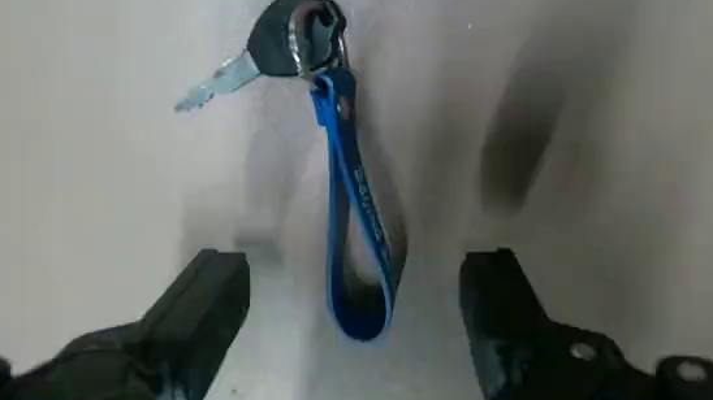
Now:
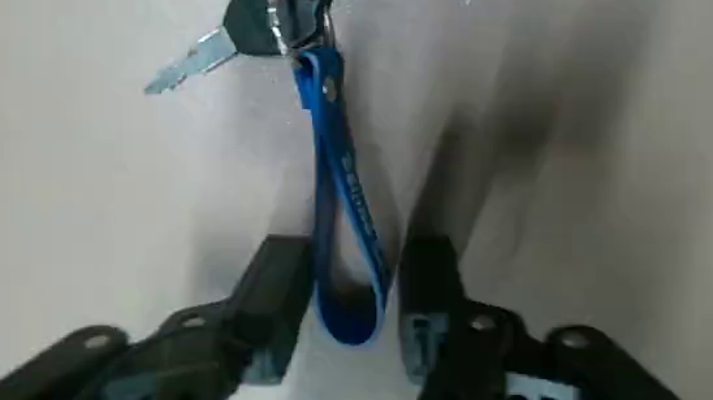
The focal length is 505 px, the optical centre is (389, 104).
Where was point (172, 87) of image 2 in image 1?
[200, 105]
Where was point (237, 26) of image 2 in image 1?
[259, 49]
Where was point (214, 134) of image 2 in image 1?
[237, 146]
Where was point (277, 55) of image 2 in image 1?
[296, 76]
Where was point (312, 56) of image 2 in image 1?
[328, 79]
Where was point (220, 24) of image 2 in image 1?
[244, 48]
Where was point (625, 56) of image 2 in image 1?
[615, 67]
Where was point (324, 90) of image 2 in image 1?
[338, 108]
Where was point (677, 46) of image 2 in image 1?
[663, 57]
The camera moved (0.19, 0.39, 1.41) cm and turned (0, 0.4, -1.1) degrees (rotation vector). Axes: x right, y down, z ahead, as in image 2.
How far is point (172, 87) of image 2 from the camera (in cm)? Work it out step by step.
Same point in image 1: (200, 105)
Lens distortion: small
Corrected for the turn = (200, 105) rotated by (0, -0.4, 1.1) degrees = (196, 101)
Disparity in x = 196 - 172 = 24 px
Pixels from centre = 196 - 389 = -193 px
Depth = (focal length * move right - pixels from centre * move ahead) / disparity = (505 * 0.19 - (-193) * 1.41) / 24 = (95.95 - (-272.13)) / 24 = 368.08 / 24 = 15.3 cm
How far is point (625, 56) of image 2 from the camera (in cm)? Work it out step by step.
Same point in image 1: (615, 67)
Lens distortion: small
Corrected for the turn = (615, 67) rotated by (0, -0.4, 1.1) degrees = (611, 71)
Disparity in y = 71 - 56 = 15 px
Pixels from centre = 71 - 104 = -33 px
Depth = (focal length * move down - pixels from centre * move ahead) / disparity = (505 * 0.39 - (-33) * 1.41) / 15 = (196.95 - (-46.53)) / 15 = 243.48 / 15 = 16.2 cm
